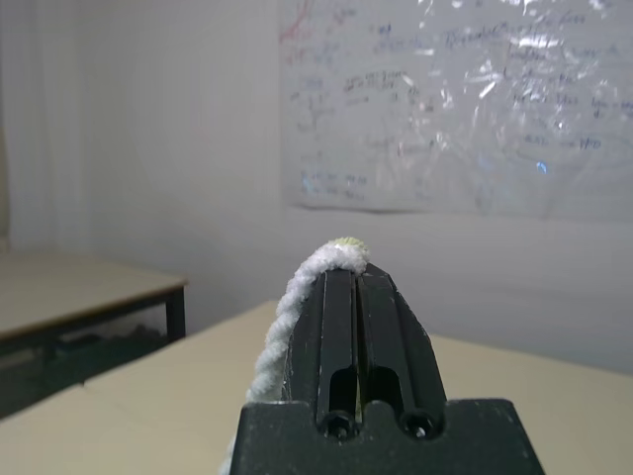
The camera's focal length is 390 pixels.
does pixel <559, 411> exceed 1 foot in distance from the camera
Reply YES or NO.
YES
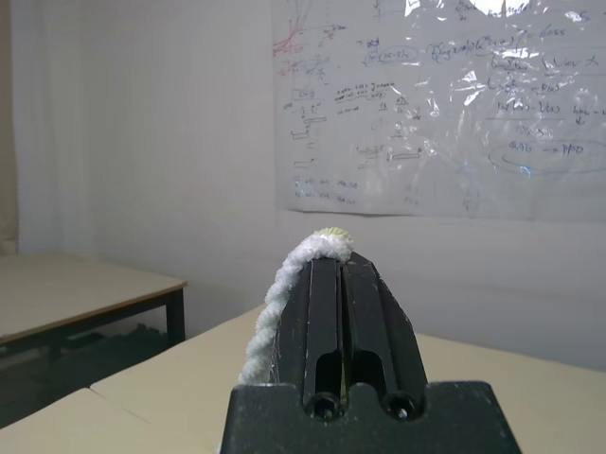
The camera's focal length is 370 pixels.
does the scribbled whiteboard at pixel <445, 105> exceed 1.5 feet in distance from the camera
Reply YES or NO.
YES
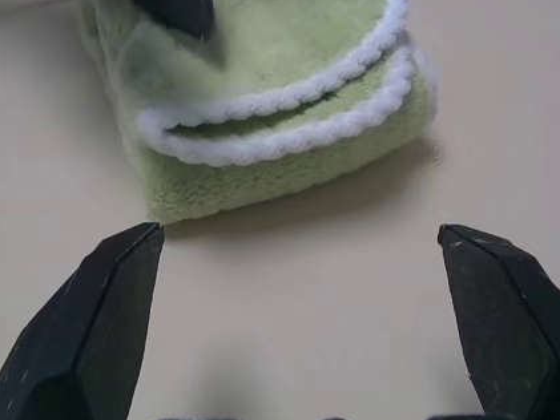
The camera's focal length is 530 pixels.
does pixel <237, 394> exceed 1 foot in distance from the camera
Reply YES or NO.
NO
